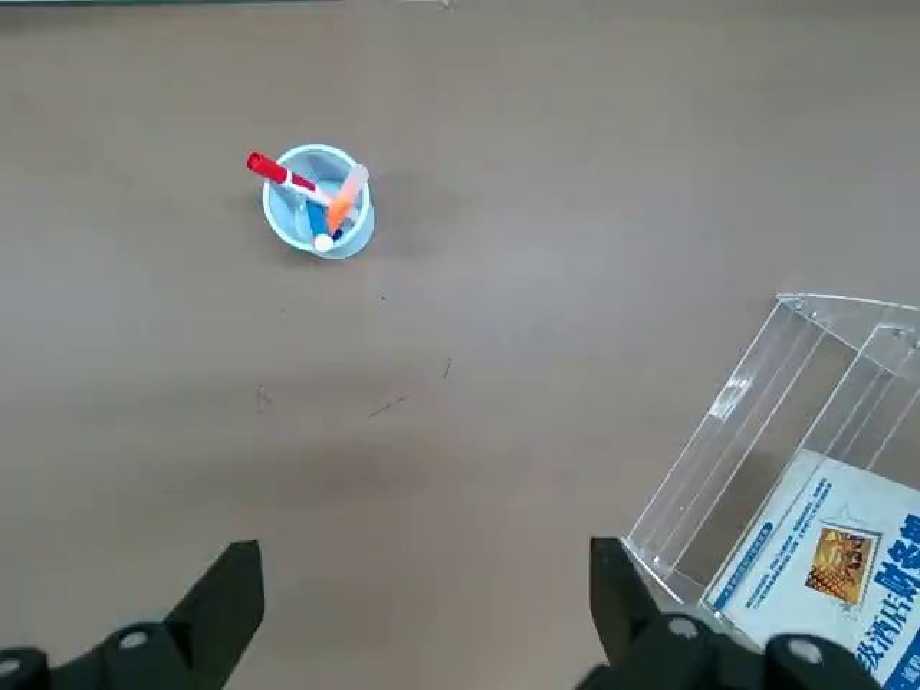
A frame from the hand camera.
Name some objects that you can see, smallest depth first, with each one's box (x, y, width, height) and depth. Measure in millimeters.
1. blue marker: [306, 201, 36, 52]; 454 mm
2. orange marker: [326, 164, 43, 72]; 485 mm
3. light blue cup: [262, 144, 113, 115]; 505 mm
4. clear acrylic box: [625, 295, 295, 322]; 596 mm

